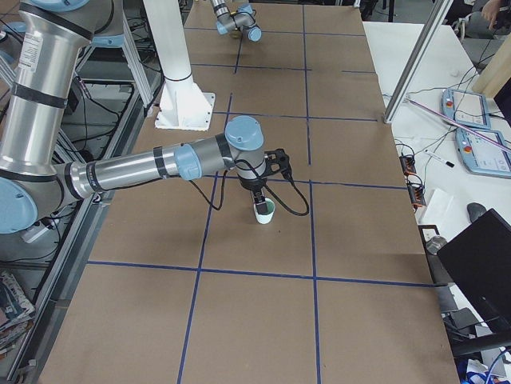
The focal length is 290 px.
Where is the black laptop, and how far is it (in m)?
(479, 258), 0.825 m
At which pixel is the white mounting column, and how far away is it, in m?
(181, 104), 1.360 m
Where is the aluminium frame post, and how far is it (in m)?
(419, 59), 1.148 m
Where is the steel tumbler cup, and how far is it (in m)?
(434, 244), 1.088 m
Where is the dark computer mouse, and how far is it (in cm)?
(474, 210), 125.4 cm
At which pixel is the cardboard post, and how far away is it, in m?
(496, 73), 1.597 m
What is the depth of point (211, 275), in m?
1.011
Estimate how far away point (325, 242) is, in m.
1.086
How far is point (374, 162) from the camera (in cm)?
130.1
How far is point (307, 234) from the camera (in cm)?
110.0
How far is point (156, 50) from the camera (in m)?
1.184
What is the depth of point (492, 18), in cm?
170.1
